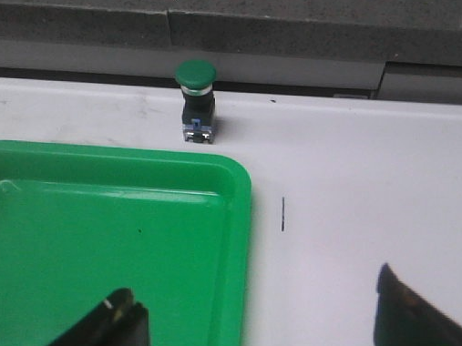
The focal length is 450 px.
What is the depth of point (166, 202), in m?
0.407
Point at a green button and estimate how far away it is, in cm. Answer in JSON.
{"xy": [194, 74], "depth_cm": 40.9}
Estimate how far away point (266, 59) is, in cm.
47.8
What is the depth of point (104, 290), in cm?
35.2
